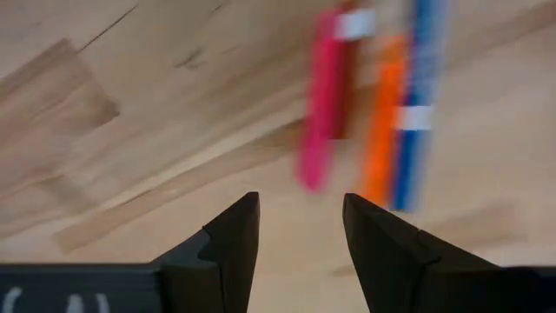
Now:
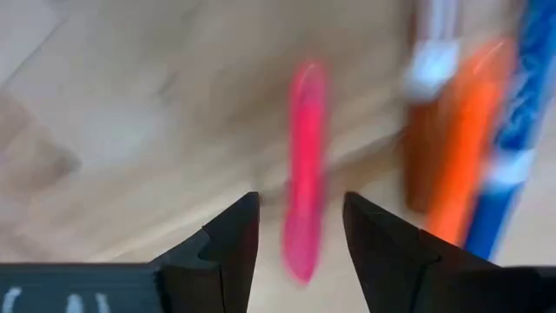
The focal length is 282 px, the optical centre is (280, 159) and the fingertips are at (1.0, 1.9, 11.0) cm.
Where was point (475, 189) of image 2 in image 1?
[396, 132]
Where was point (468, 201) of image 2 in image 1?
[392, 141]
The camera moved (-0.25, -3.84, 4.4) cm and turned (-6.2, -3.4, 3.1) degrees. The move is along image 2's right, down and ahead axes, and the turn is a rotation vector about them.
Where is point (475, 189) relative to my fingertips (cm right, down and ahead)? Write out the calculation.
Match in image 1: (396, 132)
Lens distortion: small
Corrected for the turn = (396, 132) rotated by (6.2, 3.4, -3.1) degrees = (416, 93)
Parallax in y = 93 − 189 = -96 px
Pixels from centre = 93 − 159 = -66 px
Depth = (focal length × move down − pixels from centre × move ahead) / parallax = (282 × (-3.84) − (-66) × 4.4) / (-96) = (-1082.88 − (-290.4)) / (-96) = -792.48 / (-96) = 8.3 cm
Right of the camera = (x − centre x) × depth / focal length = (475 − 280) × 8.3 / 282 = 5.7 cm
Down from the camera = (y − centre y) × depth / focal length = (189 − 159) × 8.3 / 282 = 0.9 cm
From the fingertips = (right, down, depth) − fingertips = (5.7, 0.9, 8.3) − (1.0, 1.9, 11.0) = (4.7, -1.0, -2.7) cm
Is that point where the fingertips would close? no
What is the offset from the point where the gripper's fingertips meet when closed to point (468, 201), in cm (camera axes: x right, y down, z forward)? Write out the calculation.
Match in image 1: (392, 141)
Lens distortion: small
Corrected for the turn = (392, 141) rotated by (6.2, 3.4, -3.1) degrees = (412, 102)
Parallax in y = 102 − 201 = -99 px
Pixels from centre = 102 − 159 = -57 px
Depth = (focal length × move down − pixels from centre × move ahead) / parallax = (282 × (-3.84) − (-57) × 4.4) / (-99) = (-1082.88 − (-250.8)) / (-99) = -832.08 / (-99) = 8.4 cm
Right of the camera = (x − centre x) × depth / focal length = (468 − 280) × 8.4 / 282 = 5.6 cm
Down from the camera = (y − centre y) × depth / focal length = (201 − 159) × 8.4 / 282 = 1.3 cm
From the fingertips = (right, down, depth) − fingertips = (5.6, 1.3, 8.4) − (1.0, 1.9, 11.0) = (4.6, -0.6, -2.6) cm
Is that point where the fingertips would close? maybe
